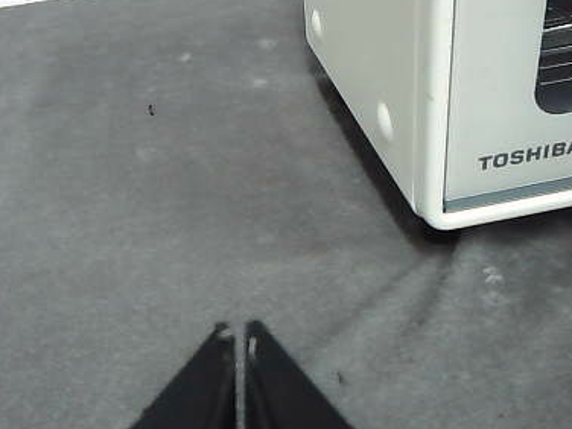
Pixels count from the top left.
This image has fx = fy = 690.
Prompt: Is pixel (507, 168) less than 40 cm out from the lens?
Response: Yes.

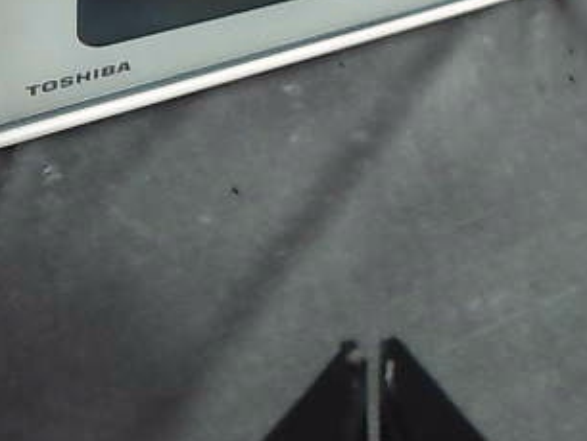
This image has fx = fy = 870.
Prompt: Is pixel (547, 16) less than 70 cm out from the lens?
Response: Yes.

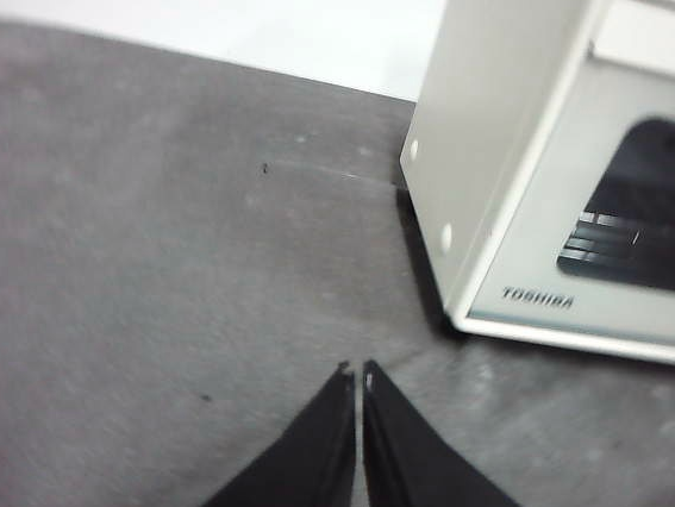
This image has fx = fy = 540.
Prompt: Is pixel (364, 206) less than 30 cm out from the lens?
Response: No.

